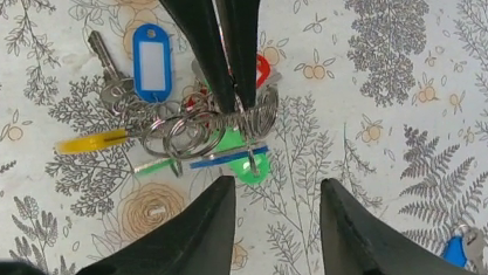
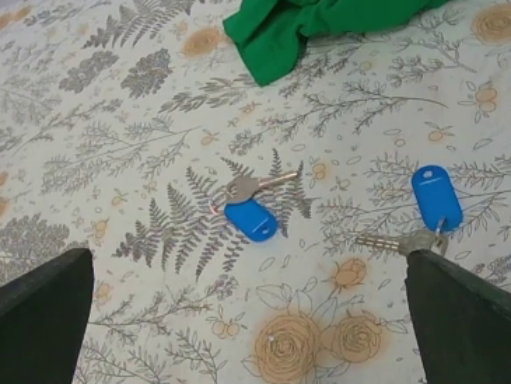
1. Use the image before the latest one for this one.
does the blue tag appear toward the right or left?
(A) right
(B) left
B
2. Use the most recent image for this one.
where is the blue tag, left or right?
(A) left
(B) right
B
